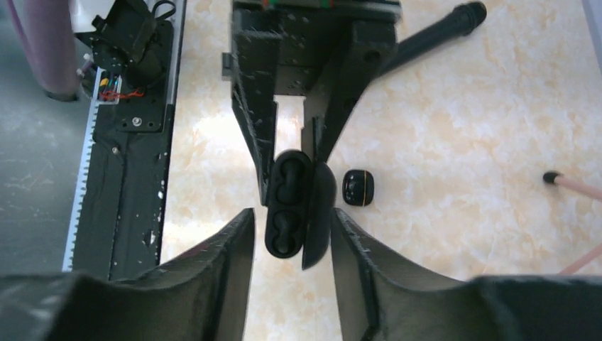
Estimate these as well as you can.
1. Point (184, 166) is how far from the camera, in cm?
46
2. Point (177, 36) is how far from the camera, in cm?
51
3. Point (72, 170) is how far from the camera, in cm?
45
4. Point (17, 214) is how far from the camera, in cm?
43
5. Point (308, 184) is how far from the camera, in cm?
18
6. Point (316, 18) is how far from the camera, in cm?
13
